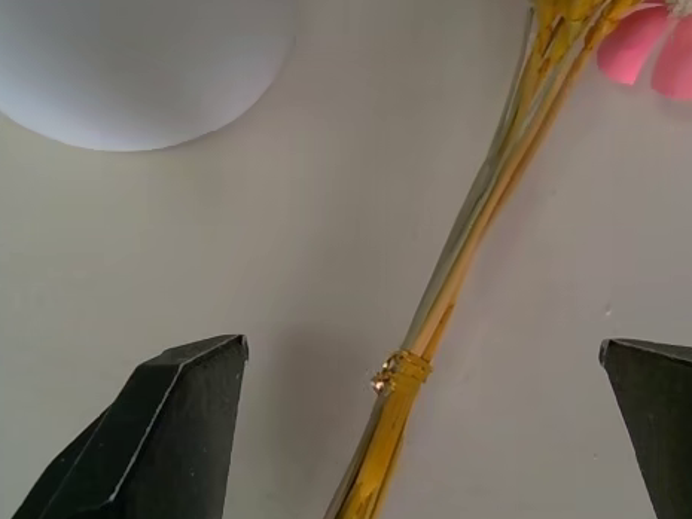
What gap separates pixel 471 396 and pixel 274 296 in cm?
4.9

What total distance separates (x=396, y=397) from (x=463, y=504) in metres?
0.026

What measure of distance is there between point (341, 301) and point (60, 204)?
6.9 cm

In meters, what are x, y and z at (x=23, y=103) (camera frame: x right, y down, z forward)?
(-0.065, -0.032, 0.124)

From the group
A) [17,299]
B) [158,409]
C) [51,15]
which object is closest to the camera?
[158,409]

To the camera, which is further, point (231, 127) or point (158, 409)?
point (231, 127)

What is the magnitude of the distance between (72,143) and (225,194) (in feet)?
0.117

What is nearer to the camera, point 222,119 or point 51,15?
point 51,15

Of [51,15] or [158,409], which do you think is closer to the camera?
[158,409]

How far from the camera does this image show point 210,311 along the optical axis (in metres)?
0.134

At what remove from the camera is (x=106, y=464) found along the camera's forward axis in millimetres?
61

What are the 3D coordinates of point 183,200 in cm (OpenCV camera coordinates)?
(-3.8, -1.4, 14.3)

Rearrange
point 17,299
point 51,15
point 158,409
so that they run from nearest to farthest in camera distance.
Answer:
point 158,409, point 51,15, point 17,299

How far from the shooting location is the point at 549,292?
0.441 feet

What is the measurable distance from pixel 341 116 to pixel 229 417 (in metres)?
0.085

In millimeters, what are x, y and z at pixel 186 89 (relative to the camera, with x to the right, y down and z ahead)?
(-33, -35, 127)

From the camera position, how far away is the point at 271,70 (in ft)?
0.470

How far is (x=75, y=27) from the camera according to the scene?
0.103 metres

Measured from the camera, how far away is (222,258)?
0.139 metres

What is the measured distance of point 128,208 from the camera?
0.465 feet

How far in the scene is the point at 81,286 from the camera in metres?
0.136

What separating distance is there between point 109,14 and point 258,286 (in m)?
0.061

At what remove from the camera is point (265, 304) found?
0.134 m
